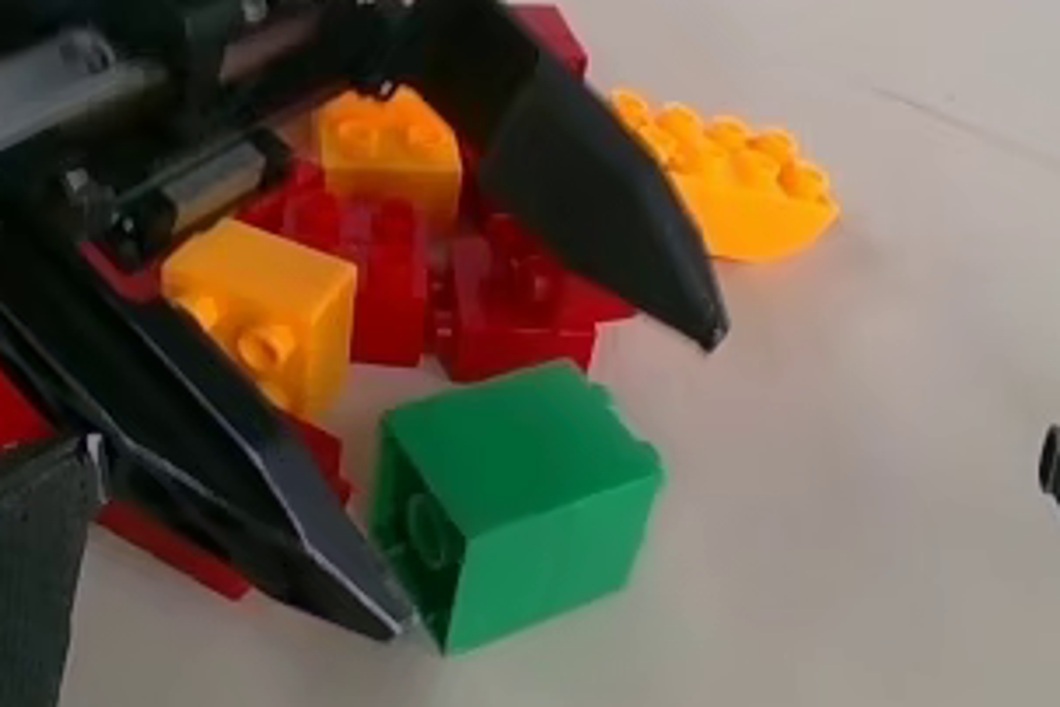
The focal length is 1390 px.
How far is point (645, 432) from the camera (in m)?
0.266
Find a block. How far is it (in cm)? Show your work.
Position in the image: (519, 505)
Endpoints: (471, 387), (563, 610)
Span in pixels = √((563 - 471)² + (610 - 387)²) = 241 px
True span ≈ 4.0 cm
Distance from the camera = focal length × true span / span in pixels = 1390 × 4.0 / 241 = 23.1 cm
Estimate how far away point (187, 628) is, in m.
0.218
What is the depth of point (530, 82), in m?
0.219
